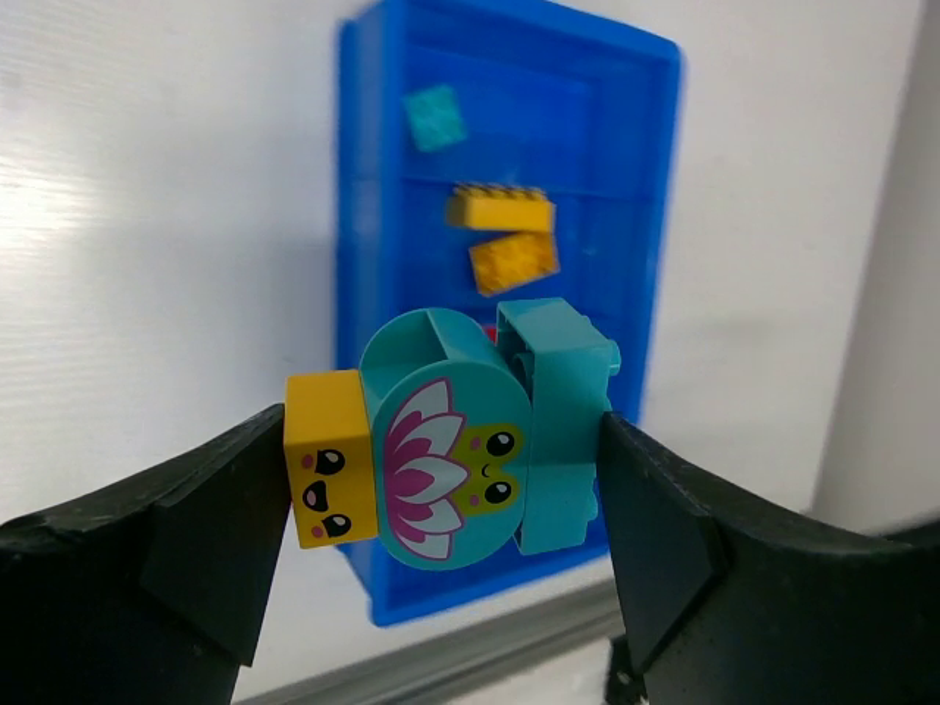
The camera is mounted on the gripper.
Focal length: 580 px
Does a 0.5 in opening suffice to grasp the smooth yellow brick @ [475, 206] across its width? no
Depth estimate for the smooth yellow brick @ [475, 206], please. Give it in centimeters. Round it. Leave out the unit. 35
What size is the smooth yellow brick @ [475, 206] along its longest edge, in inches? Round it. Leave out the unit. 3
